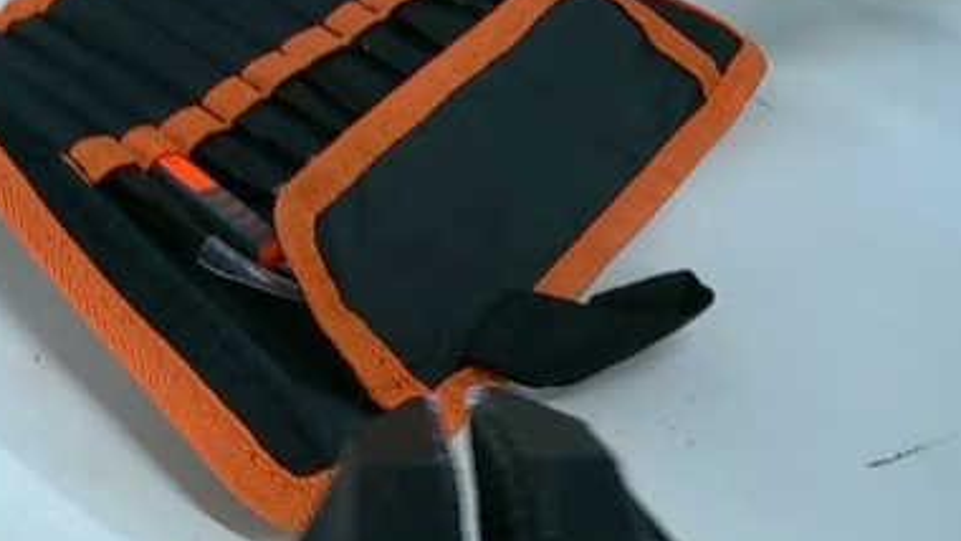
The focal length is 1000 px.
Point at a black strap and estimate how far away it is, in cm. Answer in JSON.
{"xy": [537, 340], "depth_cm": 21.2}
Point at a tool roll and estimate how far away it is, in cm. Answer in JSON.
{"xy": [324, 137], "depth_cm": 24.9}
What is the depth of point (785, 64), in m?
0.302
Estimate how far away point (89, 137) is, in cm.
22.7
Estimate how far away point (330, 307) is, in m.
0.209
